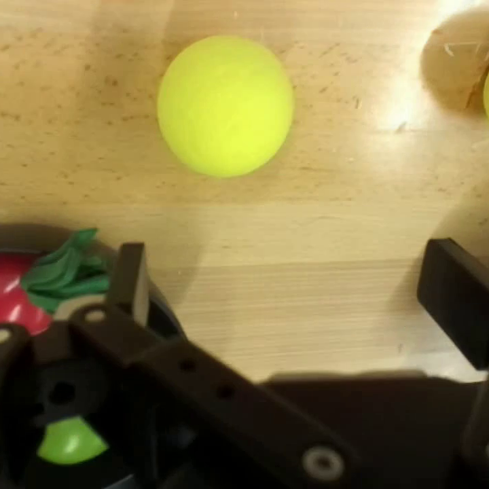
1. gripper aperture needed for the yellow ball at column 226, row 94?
2.3 in
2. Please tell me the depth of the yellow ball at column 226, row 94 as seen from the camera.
7.9 in
